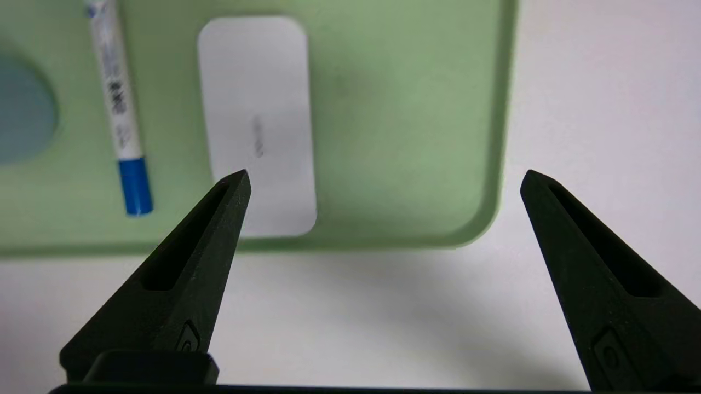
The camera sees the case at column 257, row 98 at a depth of 0.199 m.
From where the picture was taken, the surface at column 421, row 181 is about 0.249 m away.
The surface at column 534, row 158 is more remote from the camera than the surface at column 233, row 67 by 0.052 m.
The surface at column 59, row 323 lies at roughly 0.273 m from the camera.
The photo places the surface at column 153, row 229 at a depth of 0.252 m.
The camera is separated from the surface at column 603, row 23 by 0.224 m.
